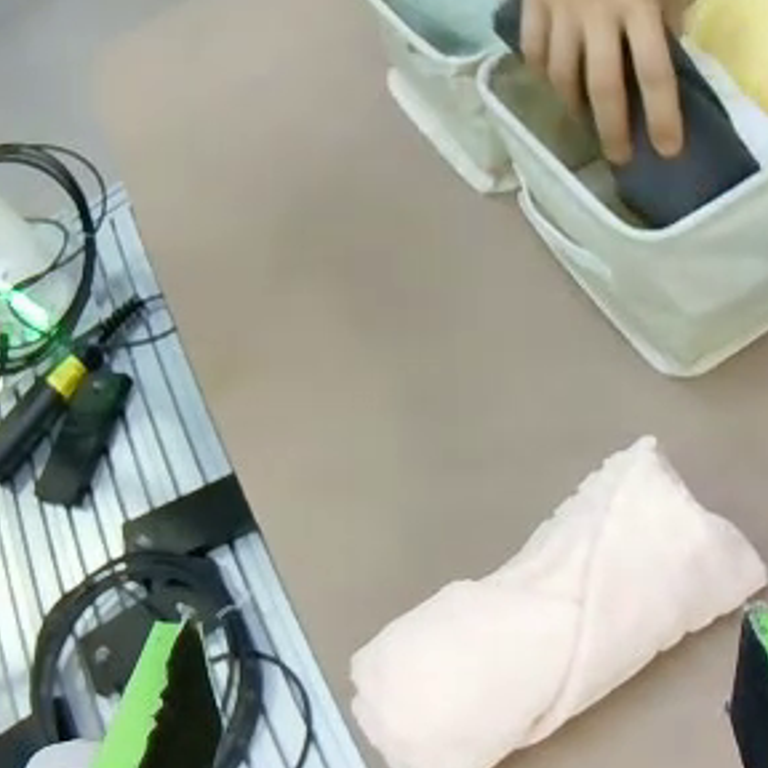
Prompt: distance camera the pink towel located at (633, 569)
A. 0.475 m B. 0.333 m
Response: A. 0.475 m

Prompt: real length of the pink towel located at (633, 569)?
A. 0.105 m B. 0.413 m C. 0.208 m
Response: C. 0.208 m

